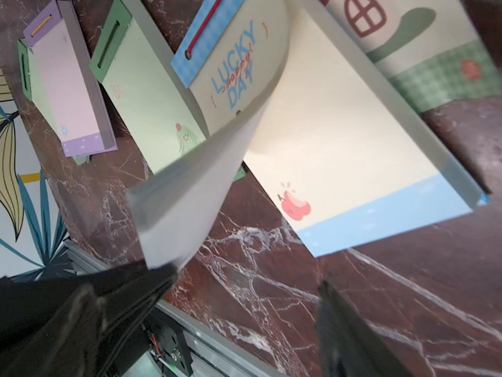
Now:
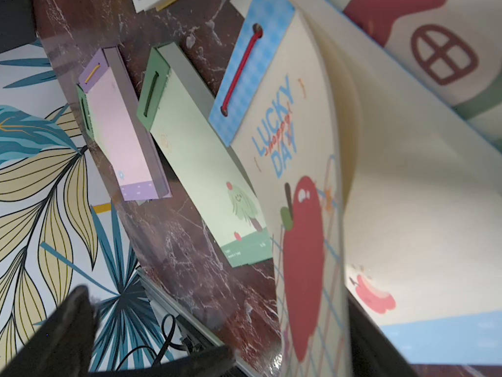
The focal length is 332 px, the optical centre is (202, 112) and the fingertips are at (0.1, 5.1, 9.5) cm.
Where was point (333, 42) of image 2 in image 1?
out of view
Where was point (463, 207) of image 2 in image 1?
[365, 120]
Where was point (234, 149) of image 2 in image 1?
[191, 91]
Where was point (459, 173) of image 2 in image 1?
[363, 99]
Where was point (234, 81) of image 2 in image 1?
[202, 26]
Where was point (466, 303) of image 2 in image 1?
[356, 198]
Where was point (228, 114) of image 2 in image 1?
[191, 57]
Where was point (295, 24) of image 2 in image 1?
out of view
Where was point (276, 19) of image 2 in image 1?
out of view
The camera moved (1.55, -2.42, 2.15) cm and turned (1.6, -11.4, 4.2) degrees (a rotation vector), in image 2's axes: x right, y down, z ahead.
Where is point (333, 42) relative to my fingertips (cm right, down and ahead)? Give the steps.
Match in image 1: out of view, so can't triangulate
Depth by eye ≈ 11.4 cm
Right of the camera ≈ 4.5 cm
Down from the camera ≈ -2.2 cm
From the fingertips = (right, down, depth) - fingertips = (4.5, -2.2, 11.4) - (0.1, 5.1, 9.5) = (4.4, -7.3, 1.9) cm
Would closing now pinch that exact spot? no
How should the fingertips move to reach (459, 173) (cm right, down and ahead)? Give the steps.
Match in image 1: (363, 99)
Lens distortion: small
Corrected for the turn = (363, 99) rotated by (-1.6, 11.4, -4.2) degrees = (453, 91)
Parallax in y = 91 - 173 = -82 px
Pixels from centre = 91 - 112 = -21 px
Depth = (focal length × move down - pixels from centre × move ahead) / parallax = (332 × (-2.42) - (-21) × 2.15) / (-82) = (-803.44 - (-45.15)) / (-82) = -758.29 / (-82) = 9.2 cm
Right of the camera = (x - centre x) × depth / focal length = (459 - 202) × 9.2 / 332 = 7.1 cm
Down from the camera = (y - centre y) × depth / focal length = (173 - 112) × 9.2 / 332 = 1.7 cm
From the fingertips = (right, down, depth) - fingertips = (7.1, 1.7, 9.2) - (0.1, 5.1, 9.5) = (7.0, -3.4, -0.3) cm
Would closing now pinch that exact spot? no
